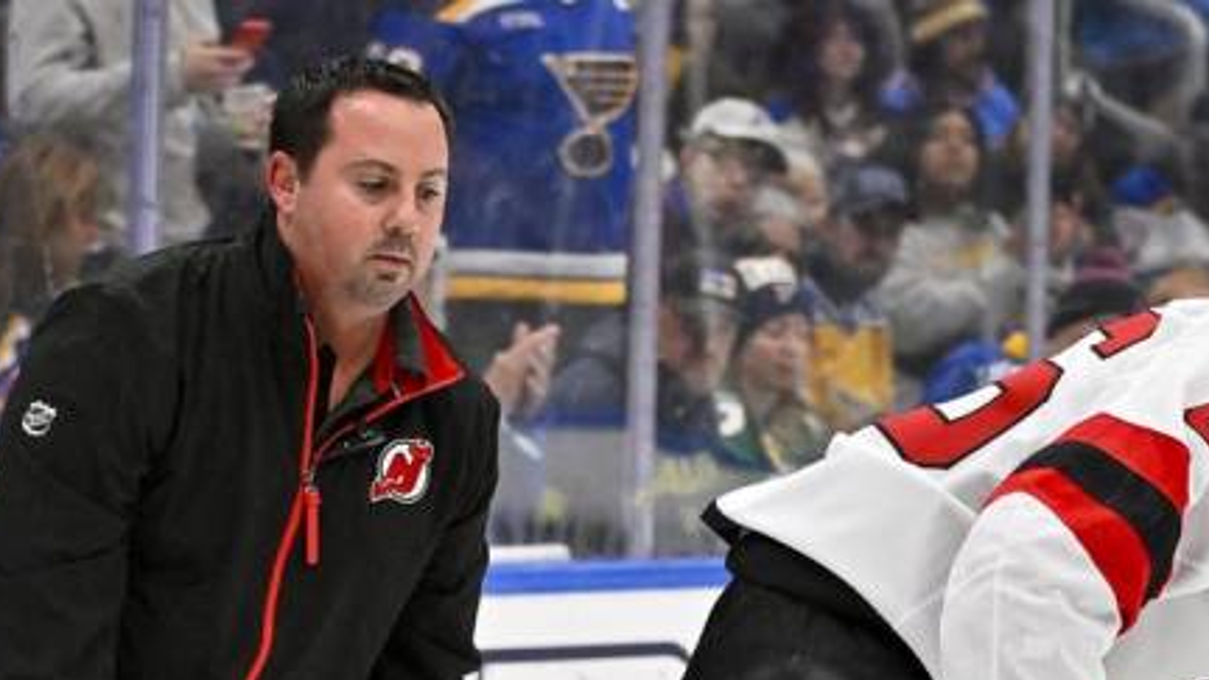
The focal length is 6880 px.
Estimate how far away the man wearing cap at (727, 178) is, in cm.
1034.4
